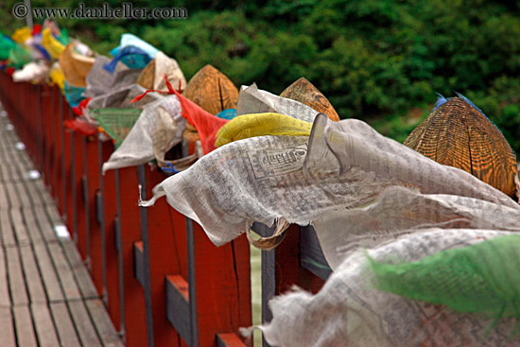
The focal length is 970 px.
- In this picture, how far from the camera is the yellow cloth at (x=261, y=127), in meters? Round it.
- I'd estimate 2.45 m.
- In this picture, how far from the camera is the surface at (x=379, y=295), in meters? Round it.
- I'd estimate 2.00 m.
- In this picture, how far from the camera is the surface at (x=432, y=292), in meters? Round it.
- I'd estimate 1.96 m.
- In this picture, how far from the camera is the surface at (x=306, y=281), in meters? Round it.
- I'd estimate 2.74 m.
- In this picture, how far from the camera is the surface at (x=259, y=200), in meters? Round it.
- I'd estimate 2.34 m.
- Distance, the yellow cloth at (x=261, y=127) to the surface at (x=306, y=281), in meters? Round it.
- Estimated: 0.53 m.
